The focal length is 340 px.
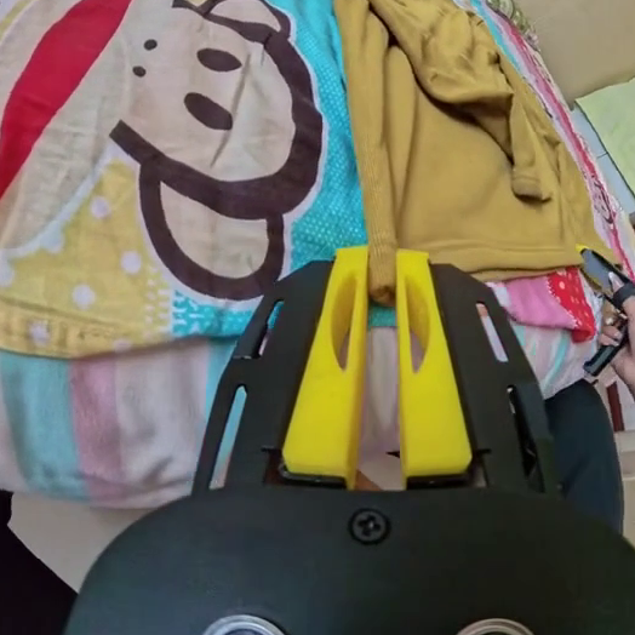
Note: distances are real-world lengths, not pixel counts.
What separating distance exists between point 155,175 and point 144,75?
6.2cm

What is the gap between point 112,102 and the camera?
0.13 meters

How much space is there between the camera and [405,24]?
0.28m

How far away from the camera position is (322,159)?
0.19 meters

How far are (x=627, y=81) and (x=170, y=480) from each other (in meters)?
3.18

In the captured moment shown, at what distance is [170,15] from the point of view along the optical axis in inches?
5.98

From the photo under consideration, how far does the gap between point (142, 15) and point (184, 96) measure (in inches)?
2.94

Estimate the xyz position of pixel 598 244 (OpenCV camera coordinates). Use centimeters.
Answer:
(53.0, -12.3, 49.4)

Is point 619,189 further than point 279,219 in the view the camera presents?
Yes

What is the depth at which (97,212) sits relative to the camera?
0.12 meters

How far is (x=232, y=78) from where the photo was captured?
0.17 meters

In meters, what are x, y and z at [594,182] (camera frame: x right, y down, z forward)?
(0.922, -0.431, 0.831)

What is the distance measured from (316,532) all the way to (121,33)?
0.23 metres

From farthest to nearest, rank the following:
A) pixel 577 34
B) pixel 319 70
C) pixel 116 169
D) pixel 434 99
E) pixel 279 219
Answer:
1. pixel 577 34
2. pixel 434 99
3. pixel 319 70
4. pixel 279 219
5. pixel 116 169

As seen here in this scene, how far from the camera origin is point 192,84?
6.07 inches

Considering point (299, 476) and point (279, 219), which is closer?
point (299, 476)

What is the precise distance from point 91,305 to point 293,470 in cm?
10.1

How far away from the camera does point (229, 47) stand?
6.77 inches

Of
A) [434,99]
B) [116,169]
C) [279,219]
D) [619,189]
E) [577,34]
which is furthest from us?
[619,189]

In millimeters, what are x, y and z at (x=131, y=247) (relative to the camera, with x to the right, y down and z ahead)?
(-77, -25, 129)

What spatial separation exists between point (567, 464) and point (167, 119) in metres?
0.52

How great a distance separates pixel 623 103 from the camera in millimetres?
1445

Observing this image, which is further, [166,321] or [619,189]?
[619,189]
